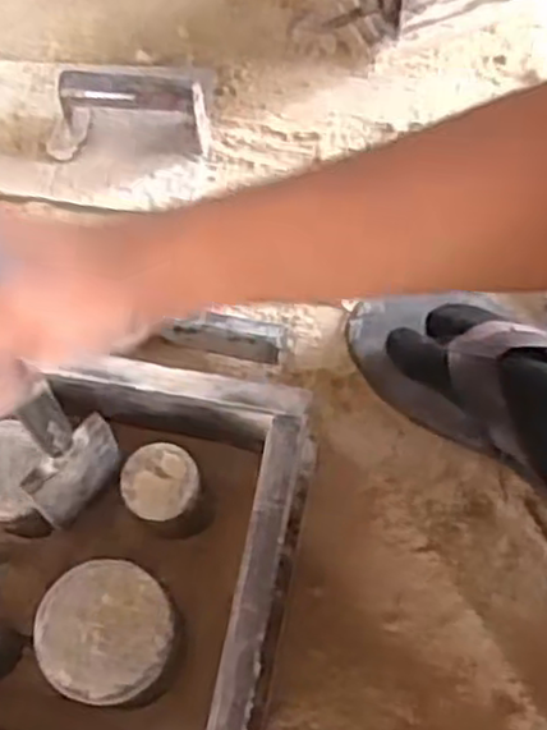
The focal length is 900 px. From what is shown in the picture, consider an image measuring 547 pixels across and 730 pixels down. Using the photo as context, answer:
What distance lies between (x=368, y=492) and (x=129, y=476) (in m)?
0.189

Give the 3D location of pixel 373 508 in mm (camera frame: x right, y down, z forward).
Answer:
(69, 99, 620)

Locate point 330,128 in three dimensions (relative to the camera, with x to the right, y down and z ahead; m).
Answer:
(0.046, -0.192, 0.741)

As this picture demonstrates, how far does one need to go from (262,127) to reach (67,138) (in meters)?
0.158

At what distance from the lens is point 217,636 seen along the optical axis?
1.738 feet

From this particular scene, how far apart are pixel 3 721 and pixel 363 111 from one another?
530 millimetres

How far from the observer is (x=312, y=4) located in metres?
0.776

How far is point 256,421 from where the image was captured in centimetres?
52.6

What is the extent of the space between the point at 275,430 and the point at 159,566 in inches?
4.46

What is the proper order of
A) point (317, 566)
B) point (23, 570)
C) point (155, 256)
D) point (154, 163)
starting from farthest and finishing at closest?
point (154, 163)
point (317, 566)
point (23, 570)
point (155, 256)

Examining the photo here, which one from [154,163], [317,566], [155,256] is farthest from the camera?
[154,163]

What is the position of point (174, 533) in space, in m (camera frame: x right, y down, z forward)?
(-0.061, 0.104, 0.549)

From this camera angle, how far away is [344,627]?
0.592 metres

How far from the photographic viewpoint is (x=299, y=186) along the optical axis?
342 millimetres

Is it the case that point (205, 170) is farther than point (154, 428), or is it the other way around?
point (205, 170)

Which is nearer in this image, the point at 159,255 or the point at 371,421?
the point at 159,255

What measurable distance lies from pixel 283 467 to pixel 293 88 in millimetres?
381

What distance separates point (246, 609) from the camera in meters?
0.474

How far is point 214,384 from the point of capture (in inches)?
20.60

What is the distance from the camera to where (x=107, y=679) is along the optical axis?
0.464 m

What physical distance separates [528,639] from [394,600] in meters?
0.090

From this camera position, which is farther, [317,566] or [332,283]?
[317,566]

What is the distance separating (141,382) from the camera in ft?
1.726
